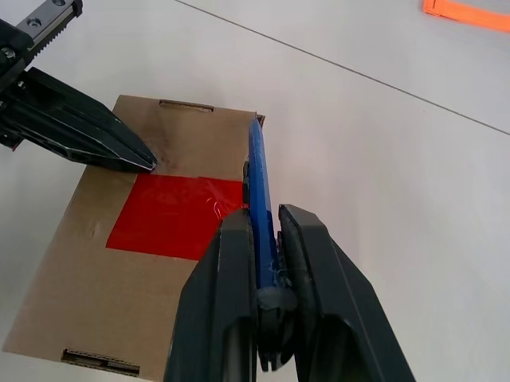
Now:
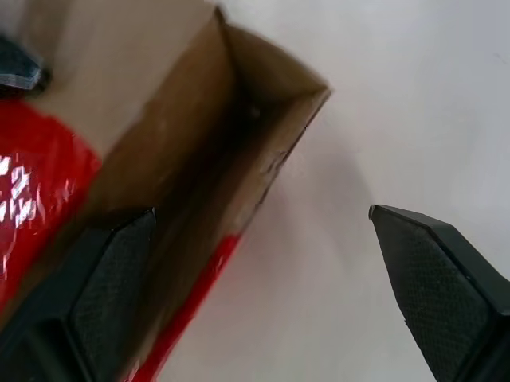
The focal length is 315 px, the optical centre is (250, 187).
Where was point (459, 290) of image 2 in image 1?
on the gripper
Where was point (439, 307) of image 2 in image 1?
on the gripper
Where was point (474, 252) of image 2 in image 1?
on the gripper
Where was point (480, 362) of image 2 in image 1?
on the gripper
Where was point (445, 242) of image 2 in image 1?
on the gripper
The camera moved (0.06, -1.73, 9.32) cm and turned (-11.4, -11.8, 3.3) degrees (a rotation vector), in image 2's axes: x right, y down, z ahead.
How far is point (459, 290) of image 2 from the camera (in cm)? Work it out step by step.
In image 1: it moves with the camera, so can't triangulate
Estimated depth ≈ 6.3 cm
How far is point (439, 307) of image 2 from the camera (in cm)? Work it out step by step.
In image 1: it moves with the camera, so can't triangulate
Estimated depth ≈ 6.8 cm
